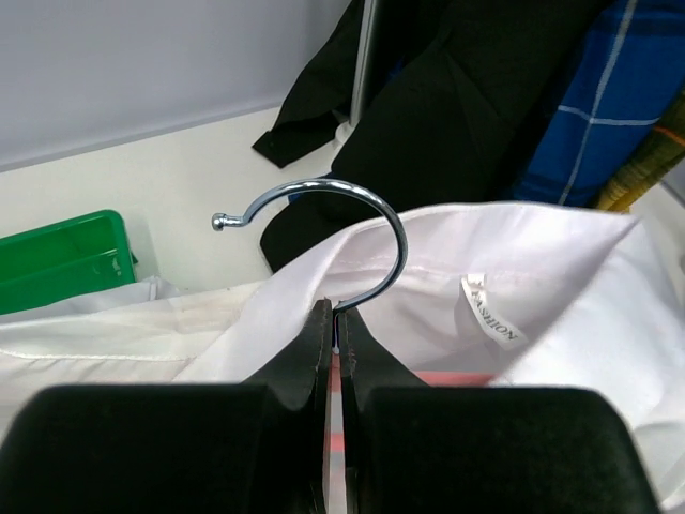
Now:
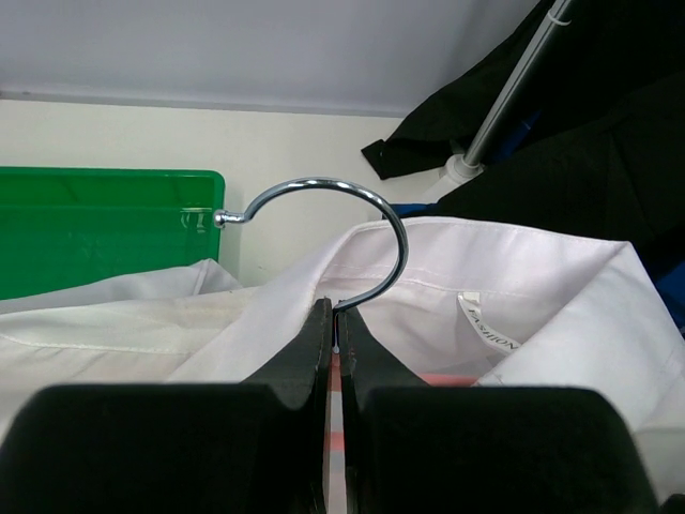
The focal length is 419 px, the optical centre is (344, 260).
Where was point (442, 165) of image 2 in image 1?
[333, 137]
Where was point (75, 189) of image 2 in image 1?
out of view
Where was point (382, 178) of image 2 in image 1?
[281, 167]
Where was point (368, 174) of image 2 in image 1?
[266, 167]
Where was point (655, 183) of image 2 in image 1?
[495, 81]
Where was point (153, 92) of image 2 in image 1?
[18, 153]
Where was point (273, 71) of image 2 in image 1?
[138, 95]
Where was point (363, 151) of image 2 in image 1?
[254, 147]
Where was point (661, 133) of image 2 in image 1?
[483, 35]
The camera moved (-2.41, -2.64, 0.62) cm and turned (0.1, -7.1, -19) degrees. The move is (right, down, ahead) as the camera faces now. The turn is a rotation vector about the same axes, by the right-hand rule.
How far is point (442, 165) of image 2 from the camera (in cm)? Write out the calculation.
Match in image 1: (333, 137)
Lens distortion: small
Without the rotation = (333, 137) rotated by (-0.1, 7.1, 19) degrees = (425, 148)
Disparity in x = 425 − 442 = -17 px
Pixels from centre = 425 − 344 = 81 px
Depth = (focal length × move right − pixels from centre × move ahead) ÷ disparity = (419 × (-2.41) − 81 × 0.62) ÷ (-17) = (-1009.79 − 50.22) ÷ (-17) = -1060.01 ÷ (-17) = 62.4 cm
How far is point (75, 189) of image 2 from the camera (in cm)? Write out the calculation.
Match in image 1: out of view, so can't triangulate
Depth by eye ≈ 49.9 cm
